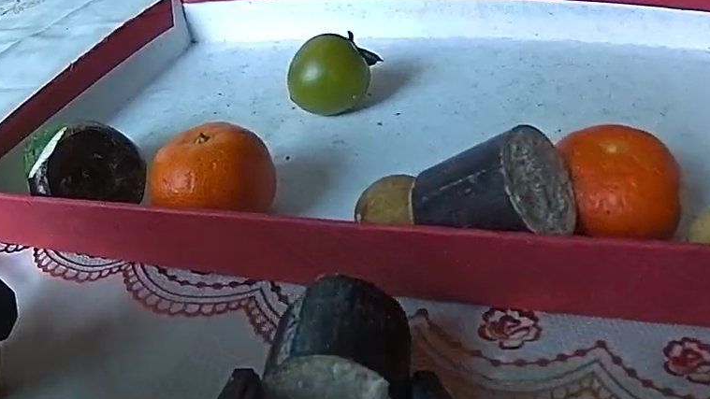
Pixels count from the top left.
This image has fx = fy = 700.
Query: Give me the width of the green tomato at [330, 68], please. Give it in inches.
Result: 1.3
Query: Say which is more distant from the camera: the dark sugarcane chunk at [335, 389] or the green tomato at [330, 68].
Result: green tomato
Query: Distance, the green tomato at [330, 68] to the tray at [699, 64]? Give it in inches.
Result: 6.7
